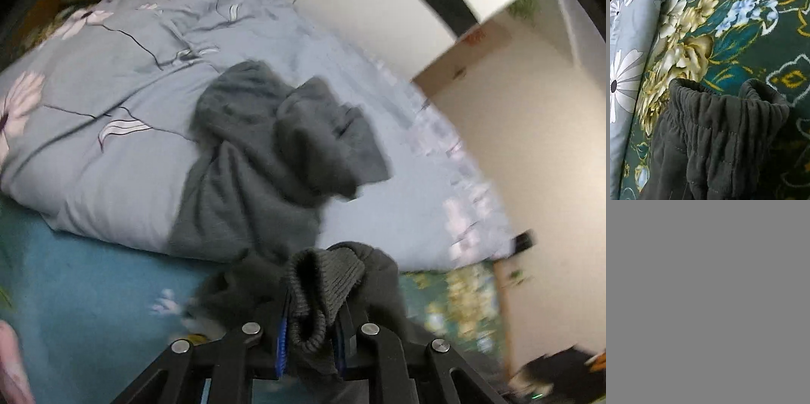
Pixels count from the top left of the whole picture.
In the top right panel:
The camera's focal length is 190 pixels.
**Question:** How much distance separates the camera from point 796,156 (centimetres)? A rough figure will do. Digits only.
**Answer:** 16

**Question:** What's the range from the camera to point 634,75 (centimetres)? A rough figure will do. Digits only.
**Answer:** 42

**Question:** Calculate the distance from point 635,2 to the gathered elastic waistband near 727,124. [centimetres] A rough figure will do. Digits only.
**Answer:** 51

**Question:** Length of the straight line joining point 796,156 and point 634,75 (centimetres)? A rough figure will do. Digits only.
**Answer:** 38

**Question:** Length of the straight line joining point 650,20 and the quilt near 617,83 (centimetres)? A rough figure will do. Digits only.
**Answer:** 17

**Question:** Can you tell how far the gathered elastic waistband near 727,124 is from the camera (centimetres)? A rough figure will do. Digits only.
**Answer:** 8

